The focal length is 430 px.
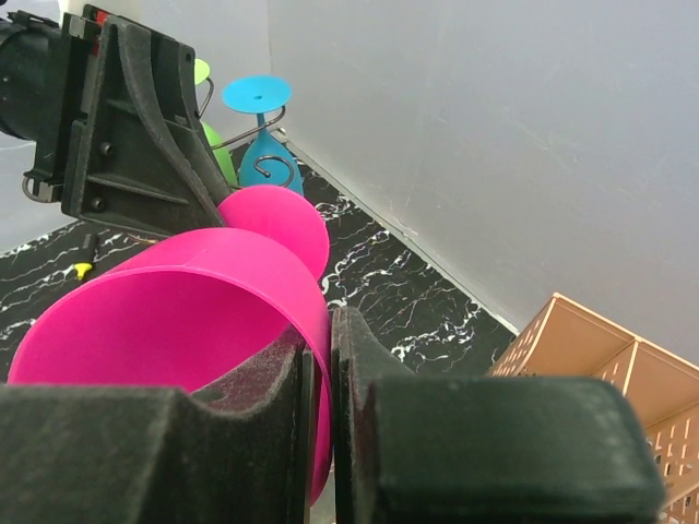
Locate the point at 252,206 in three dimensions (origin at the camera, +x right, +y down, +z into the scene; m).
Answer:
(-0.057, -0.035, 0.251)

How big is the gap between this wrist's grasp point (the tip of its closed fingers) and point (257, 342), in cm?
4.6

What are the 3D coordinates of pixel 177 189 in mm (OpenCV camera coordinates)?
(-93, -41, 230)

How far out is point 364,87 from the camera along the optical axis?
28.82 inches

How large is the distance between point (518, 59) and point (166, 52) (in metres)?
0.442

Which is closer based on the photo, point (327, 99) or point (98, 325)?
point (98, 325)

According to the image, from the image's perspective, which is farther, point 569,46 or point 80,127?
point 569,46

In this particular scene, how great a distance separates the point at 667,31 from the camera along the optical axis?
40.8 centimetres

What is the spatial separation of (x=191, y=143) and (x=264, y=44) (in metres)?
0.708

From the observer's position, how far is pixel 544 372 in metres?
0.502

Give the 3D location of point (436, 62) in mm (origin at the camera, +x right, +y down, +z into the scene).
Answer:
(122, -289, 608)

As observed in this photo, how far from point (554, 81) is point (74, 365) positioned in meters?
0.556

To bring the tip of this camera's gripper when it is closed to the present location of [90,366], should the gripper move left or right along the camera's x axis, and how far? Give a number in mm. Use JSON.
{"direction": "left", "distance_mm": 74}

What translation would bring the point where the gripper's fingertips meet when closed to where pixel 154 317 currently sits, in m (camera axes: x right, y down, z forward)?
(-0.063, 0.002, 0.005)

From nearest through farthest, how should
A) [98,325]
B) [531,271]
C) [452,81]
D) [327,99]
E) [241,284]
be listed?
1. [241,284]
2. [98,325]
3. [452,81]
4. [531,271]
5. [327,99]

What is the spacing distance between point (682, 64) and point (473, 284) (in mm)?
423

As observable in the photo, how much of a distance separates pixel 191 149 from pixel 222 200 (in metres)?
0.034

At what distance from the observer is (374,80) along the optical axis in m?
0.709

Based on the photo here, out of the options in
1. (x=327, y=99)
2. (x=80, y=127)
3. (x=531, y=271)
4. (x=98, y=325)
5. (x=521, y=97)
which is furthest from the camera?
(x=327, y=99)

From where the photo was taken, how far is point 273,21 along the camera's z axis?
0.814m

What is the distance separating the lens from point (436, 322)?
0.706m

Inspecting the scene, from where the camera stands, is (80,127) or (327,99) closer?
(80,127)

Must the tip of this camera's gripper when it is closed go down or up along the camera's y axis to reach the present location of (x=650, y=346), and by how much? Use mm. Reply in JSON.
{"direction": "down", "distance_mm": 57}

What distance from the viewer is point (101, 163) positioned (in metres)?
0.217

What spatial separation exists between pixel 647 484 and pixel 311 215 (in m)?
0.235

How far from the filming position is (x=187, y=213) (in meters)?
0.234

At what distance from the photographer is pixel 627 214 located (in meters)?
0.516
